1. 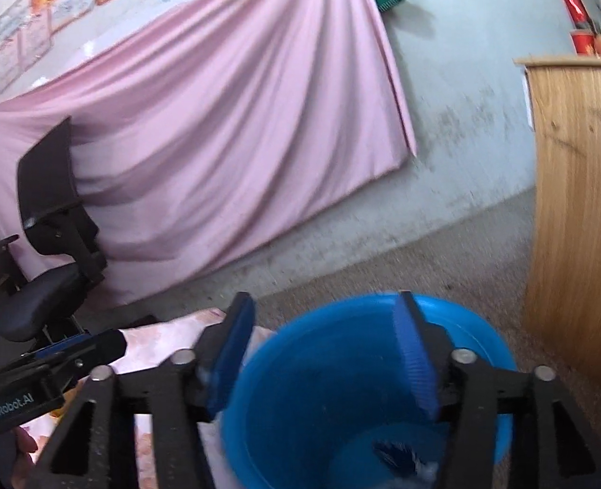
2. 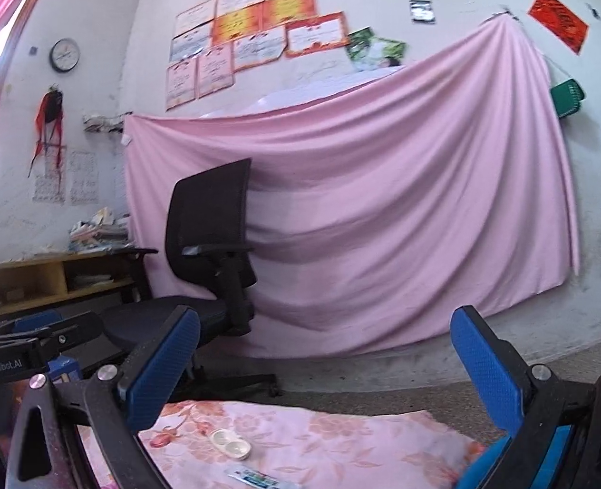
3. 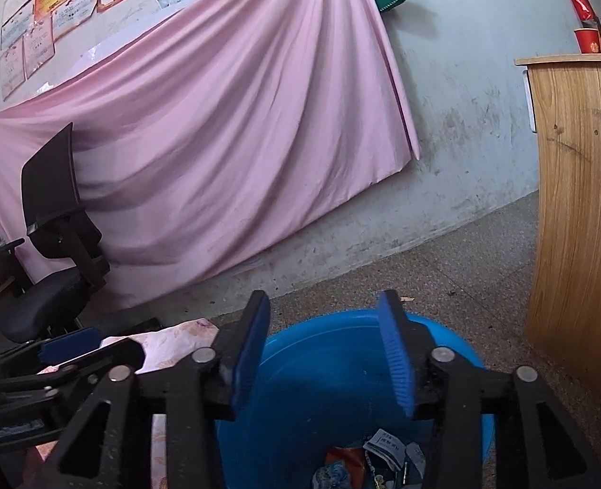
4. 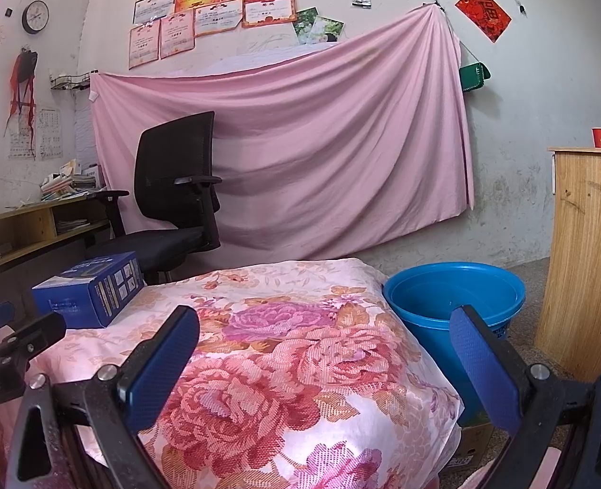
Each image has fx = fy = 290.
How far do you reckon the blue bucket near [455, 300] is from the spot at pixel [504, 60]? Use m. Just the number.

1.572

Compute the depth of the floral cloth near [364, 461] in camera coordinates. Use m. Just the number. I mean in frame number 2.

0.229

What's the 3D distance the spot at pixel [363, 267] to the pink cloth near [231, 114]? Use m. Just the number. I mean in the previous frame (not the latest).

0.826

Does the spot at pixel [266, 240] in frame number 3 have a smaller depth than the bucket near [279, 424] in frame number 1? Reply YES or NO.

NO

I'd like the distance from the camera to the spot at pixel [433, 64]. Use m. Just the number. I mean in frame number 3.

0.974

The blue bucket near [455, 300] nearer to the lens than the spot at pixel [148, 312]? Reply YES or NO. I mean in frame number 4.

NO

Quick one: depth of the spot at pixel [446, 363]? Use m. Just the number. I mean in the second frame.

0.996

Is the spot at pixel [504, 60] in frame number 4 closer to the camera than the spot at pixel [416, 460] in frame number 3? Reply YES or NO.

NO

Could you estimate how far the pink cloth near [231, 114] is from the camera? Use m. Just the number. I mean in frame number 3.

0.921

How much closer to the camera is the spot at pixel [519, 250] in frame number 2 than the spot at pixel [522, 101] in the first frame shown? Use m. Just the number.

0.310

